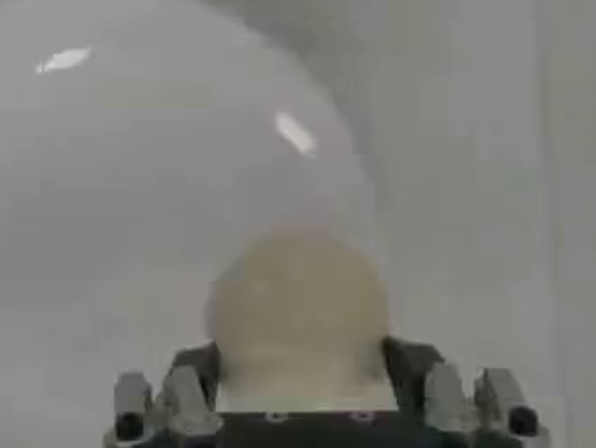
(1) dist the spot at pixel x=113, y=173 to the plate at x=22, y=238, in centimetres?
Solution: 6.3 centimetres
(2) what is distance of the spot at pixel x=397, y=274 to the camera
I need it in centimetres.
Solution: 44.1 centimetres
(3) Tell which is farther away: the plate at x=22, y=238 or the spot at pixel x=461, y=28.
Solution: the spot at pixel x=461, y=28
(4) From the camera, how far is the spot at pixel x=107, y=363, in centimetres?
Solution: 35.0 centimetres
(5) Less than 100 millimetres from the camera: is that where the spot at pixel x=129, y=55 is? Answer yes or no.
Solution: no
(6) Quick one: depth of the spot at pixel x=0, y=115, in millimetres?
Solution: 326 millimetres
